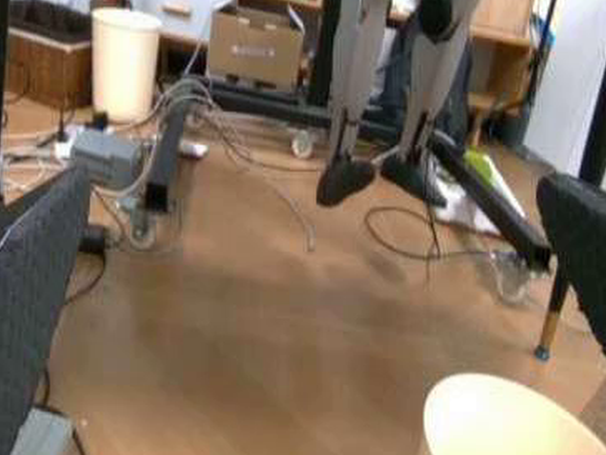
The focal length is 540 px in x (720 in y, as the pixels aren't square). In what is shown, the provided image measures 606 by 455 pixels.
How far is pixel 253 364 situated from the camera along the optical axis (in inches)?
41.81

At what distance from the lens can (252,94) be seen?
6.383 ft

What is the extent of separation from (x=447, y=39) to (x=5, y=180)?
3.773 ft

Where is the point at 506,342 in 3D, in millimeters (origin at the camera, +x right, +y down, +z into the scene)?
(480, 202, 1335)

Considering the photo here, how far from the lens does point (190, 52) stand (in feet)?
7.682

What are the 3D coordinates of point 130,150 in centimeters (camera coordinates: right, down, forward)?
(-48.4, -16.1, 148.2)

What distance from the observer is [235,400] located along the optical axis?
3.203 feet

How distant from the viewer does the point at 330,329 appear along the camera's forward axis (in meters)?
1.208

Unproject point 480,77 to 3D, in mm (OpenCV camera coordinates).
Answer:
(846, -540, 2625)

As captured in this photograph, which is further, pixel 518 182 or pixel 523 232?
pixel 518 182

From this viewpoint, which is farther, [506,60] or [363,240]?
[506,60]

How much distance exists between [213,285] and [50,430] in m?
0.506

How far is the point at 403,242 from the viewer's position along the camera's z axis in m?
1.635

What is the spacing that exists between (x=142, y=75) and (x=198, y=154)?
0.304m

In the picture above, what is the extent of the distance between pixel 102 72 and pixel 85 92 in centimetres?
16.0

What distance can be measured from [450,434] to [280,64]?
1584 millimetres

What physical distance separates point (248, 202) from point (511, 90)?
5.067 ft

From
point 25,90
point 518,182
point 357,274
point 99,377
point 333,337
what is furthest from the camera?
point 518,182

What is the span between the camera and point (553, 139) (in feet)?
7.552

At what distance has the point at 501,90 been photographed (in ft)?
8.505

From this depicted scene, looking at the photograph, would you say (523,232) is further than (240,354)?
Yes

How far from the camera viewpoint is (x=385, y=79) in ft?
7.478

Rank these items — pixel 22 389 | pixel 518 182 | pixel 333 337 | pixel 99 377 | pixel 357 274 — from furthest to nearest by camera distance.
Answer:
pixel 518 182 > pixel 357 274 > pixel 333 337 > pixel 99 377 > pixel 22 389
